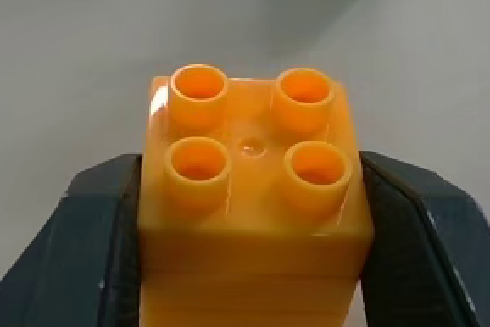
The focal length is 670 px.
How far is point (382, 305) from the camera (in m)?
0.085
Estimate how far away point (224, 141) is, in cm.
9.6
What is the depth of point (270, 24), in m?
0.167
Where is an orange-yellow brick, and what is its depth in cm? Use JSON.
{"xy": [251, 217], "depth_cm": 8.6}
